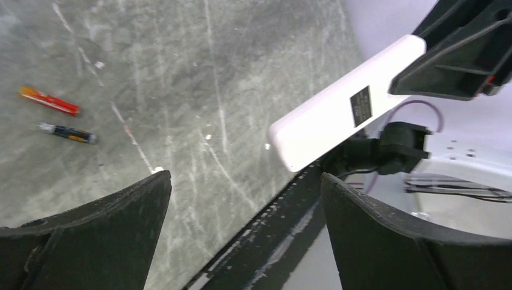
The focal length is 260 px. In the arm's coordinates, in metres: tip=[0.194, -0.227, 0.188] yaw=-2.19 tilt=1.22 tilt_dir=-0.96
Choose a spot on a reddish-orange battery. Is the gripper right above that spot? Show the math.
Reddish-orange battery: at (29, 93)
Going straight down, the gripper lands at: (138, 185)
Offset right in the image ≈ -0.100 m
Offset up in the image ≈ 0.071 m
Image right, in the arm's axes = (cos(yaw), sin(yaw)) = (cos(-2.19), sin(-2.19)) = (-0.580, -0.814)
Image up, in the arm's axes = (-sin(yaw), cos(yaw)) = (0.814, -0.580)
Move = offset right × image right + offset up × image up = -0.100 × (-0.580, -0.814) + 0.071 × (0.814, -0.580) = (0.116, 0.040) m
Goal = tip + move = (0.194, -0.227) + (0.116, 0.040) = (0.310, -0.187) m
Distance to move = √(0.116² + 0.040²) = 0.123 m
Lined up (within 0.02 m)? 0.123 ≥ 0.02, so no
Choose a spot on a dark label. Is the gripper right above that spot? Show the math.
Dark label: at (360, 99)
Going straight down, the gripper lands at: (138, 185)
Offset right in the image ≈ 0.079 m
Offset up in the image ≈ 0.059 m
Image right, in the arm's axes = (cos(yaw), sin(yaw)) = (cos(-2.19), sin(-2.19)) = (-0.580, -0.814)
Image up, in the arm's axes = (-sin(yaw), cos(yaw)) = (0.814, -0.580)
Move = offset right × image right + offset up × image up = 0.079 × (-0.580, -0.814) + 0.059 × (0.814, -0.580) = (0.002, -0.099) m
Goal = tip + move = (0.194, -0.227) + (0.002, -0.099) = (0.196, -0.326) m
Distance to move = √(0.002² + (-0.099)²) = 0.099 m
Lined up (within 0.02 m)? 0.099 ≥ 0.02, so no
